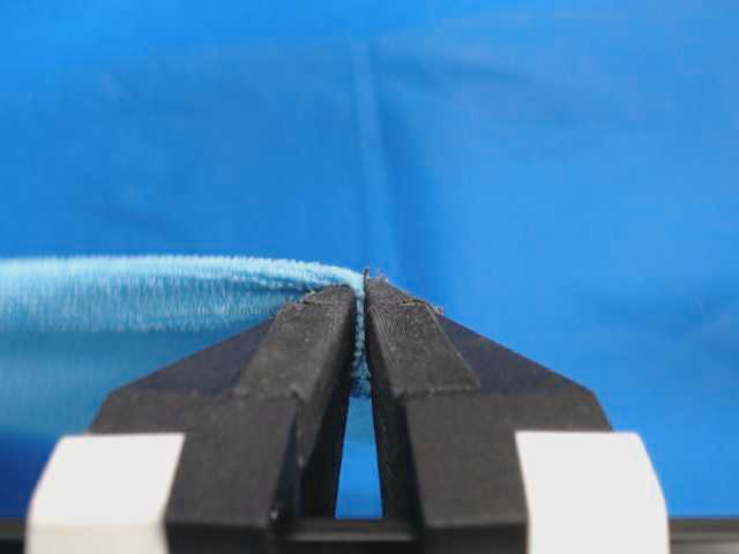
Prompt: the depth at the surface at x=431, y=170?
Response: 336 mm

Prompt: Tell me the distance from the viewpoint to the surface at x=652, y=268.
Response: 312 mm

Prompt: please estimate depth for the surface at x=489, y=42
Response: 365 mm

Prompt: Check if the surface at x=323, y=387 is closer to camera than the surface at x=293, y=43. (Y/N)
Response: Y

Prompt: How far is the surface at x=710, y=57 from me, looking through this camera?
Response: 354 mm

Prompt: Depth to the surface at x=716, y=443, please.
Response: 282 mm

